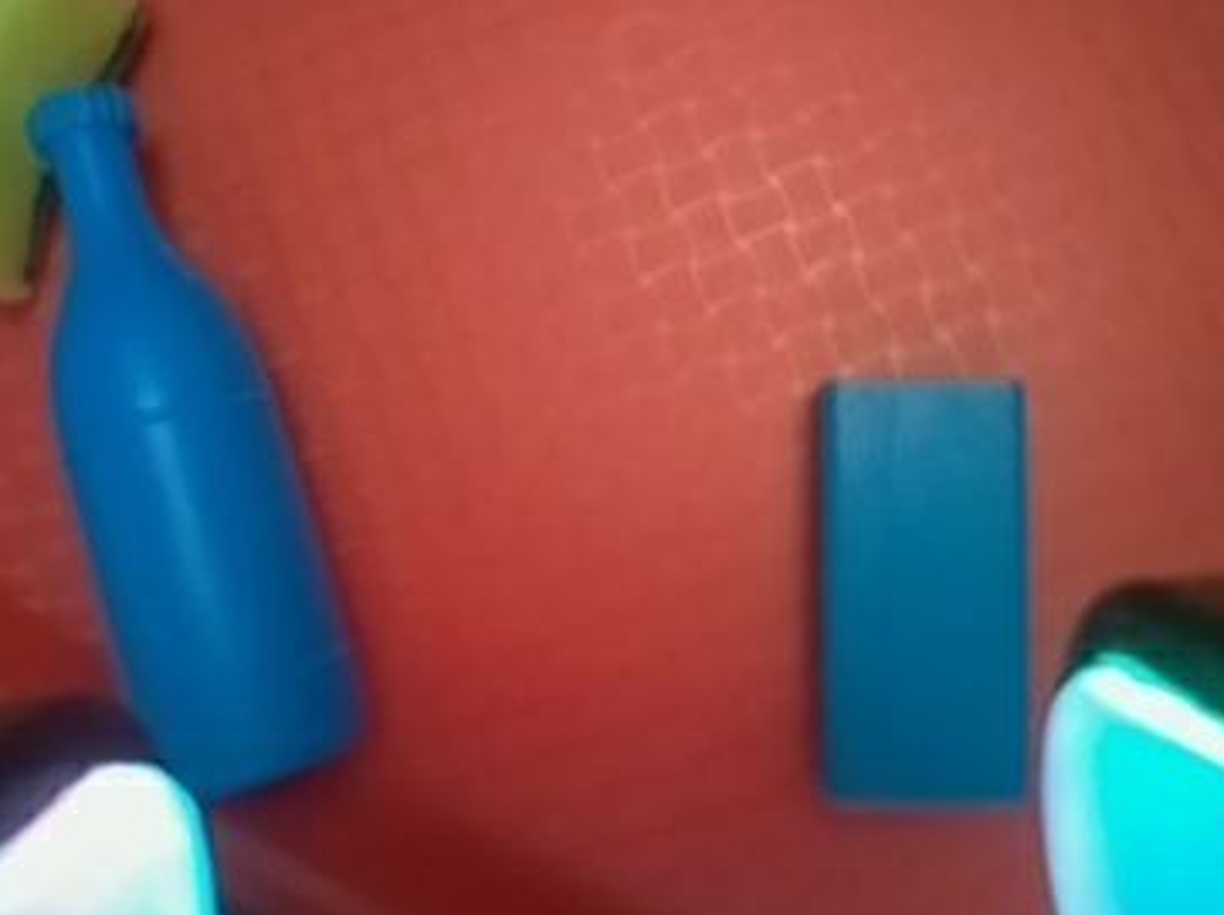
What is the longest measurement of the blue block at (920, 591)? (Unit: mm) -> 64 millimetres
For a 70 millimetres opening, is the blue block at (920, 591) narrow enough? -> Yes
What's the range from the camera to the blue block at (920, 591)? (Unit: mm) -> 169 millimetres
Quick one: depth of the blue bottle at (184, 469)? (Unit: mm) -> 164 millimetres
